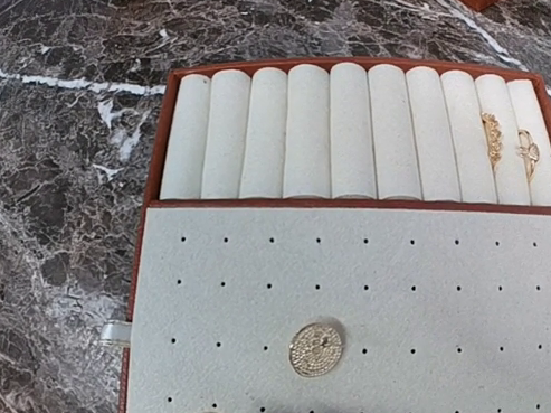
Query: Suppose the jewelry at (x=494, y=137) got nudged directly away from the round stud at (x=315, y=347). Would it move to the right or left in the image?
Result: right
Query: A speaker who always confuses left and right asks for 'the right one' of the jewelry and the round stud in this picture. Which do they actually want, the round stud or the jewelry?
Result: the round stud
